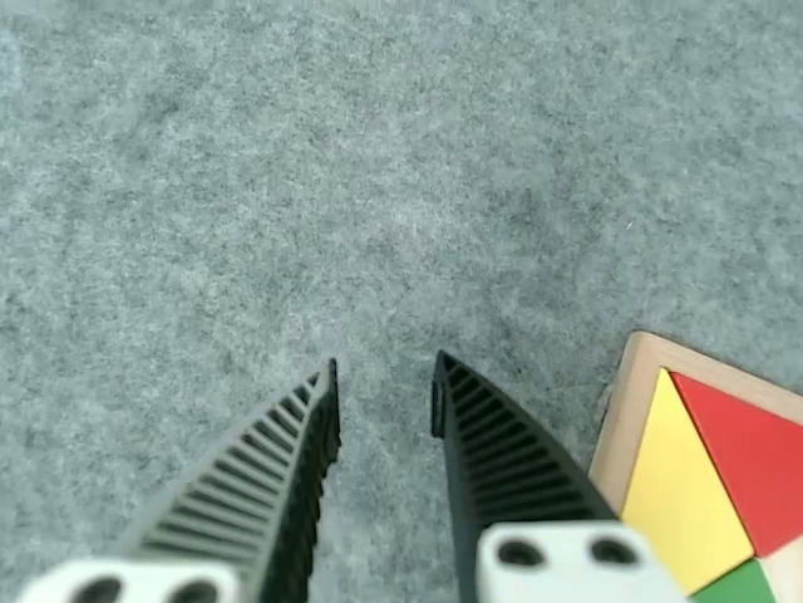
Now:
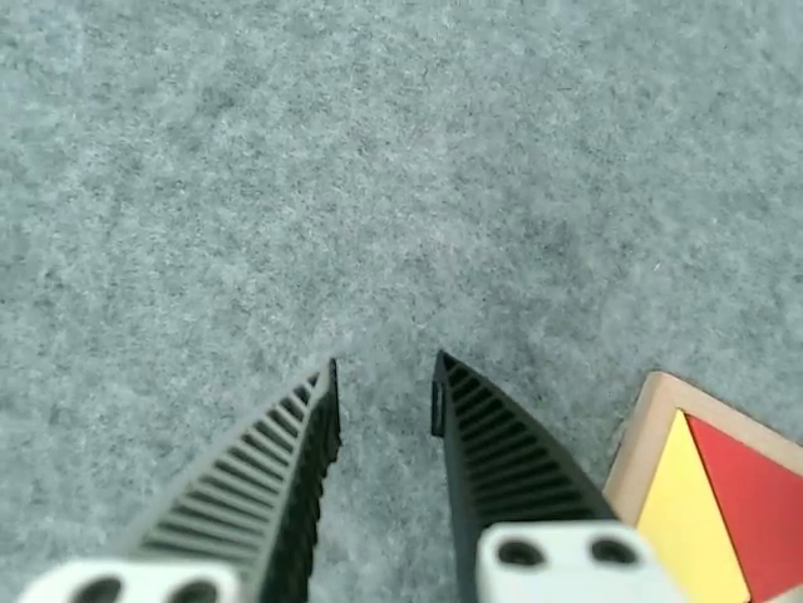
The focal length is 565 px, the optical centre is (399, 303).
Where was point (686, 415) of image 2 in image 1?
[671, 373]
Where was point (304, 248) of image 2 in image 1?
[262, 245]
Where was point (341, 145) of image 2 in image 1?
[291, 137]
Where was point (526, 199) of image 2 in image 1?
[486, 171]
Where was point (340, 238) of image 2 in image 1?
[299, 231]
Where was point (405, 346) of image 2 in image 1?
[376, 333]
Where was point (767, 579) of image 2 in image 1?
[769, 532]
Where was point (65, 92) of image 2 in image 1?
[7, 115]
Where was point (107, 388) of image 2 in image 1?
[78, 406]
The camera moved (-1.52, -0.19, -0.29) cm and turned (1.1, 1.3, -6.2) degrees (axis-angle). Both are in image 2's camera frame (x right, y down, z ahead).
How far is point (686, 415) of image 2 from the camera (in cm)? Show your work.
Same point in image 1: (671, 373)
Lens distortion: small
Corrected for the turn = (671, 373) rotated by (-1.1, -1.3, 6.2) degrees = (647, 411)
Parallax in x = 647 - 686 = -39 px
Pixels from centre = 647 - 399 = 248 px
Depth = (focal length · move right - pixels from centre · move ahead) / parallax = (565 · (-1.52) - 248 · (-0.29)) / (-39) = (-858.8 - (-71.92)) / (-39) = -786.88 / (-39) = 20.2 cm
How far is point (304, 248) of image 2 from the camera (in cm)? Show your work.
Same point in image 1: (262, 245)
Lens distortion: small
Corrected for the turn = (262, 245) rotated by (-1.1, -1.3, 6.2) degrees = (255, 240)
Parallax in x = 255 - 304 = -49 px
Pixels from centre = 255 - 399 = -144 px
Depth = (focal length · move right - pixels from centre · move ahead) / parallax = (565 · (-1.52) - (-144) · (-0.29)) / (-49) = (-858.8 - 41.76) / (-49) = -900.56 / (-49) = 18.4 cm
